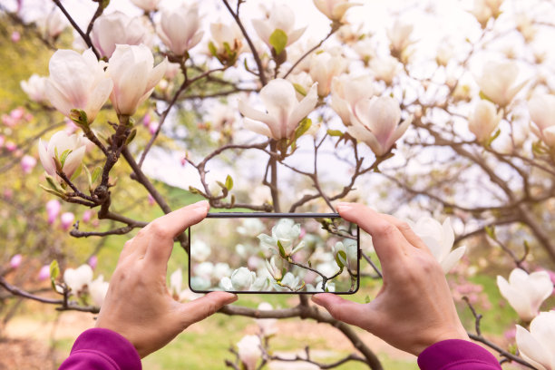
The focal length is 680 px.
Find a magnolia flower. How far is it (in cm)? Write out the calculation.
Location: (278, 110)
Edge pixels: (245, 124), (316, 93)
Span in pixels = sqrt((316 - 245)^2 + (124 - 93)^2) = 77 px
Real span: about 8.5 cm
Distance = focal length * real span / span in pixels = 680 * 8.5 / 77 = 75.1 cm
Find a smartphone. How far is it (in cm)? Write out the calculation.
Location: (275, 254)
Edge pixels: (189, 252), (360, 254)
Span in pixels = sqrt((360 - 189)^2 + (254 - 252)^2) = 171 px
Real span: about 18.6 cm
Distance = focal length * real span / span in pixels = 680 * 18.6 / 171 = 74.0 cm
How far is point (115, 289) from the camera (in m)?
0.647
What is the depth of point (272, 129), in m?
0.768
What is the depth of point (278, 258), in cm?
73.9
